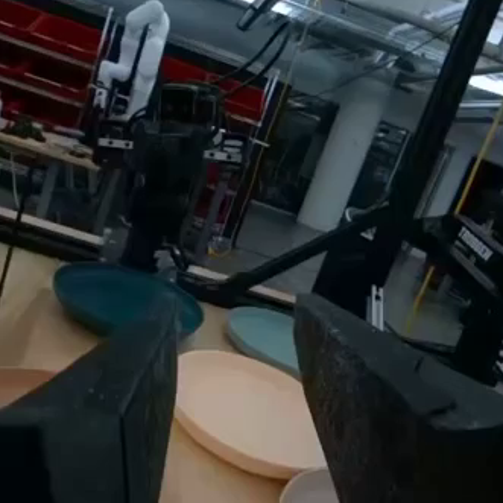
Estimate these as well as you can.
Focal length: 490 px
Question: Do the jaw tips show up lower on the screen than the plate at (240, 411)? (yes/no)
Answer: no

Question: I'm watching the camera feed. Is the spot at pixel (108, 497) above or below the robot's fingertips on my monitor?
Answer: below

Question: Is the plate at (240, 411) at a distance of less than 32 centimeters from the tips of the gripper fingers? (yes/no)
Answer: no

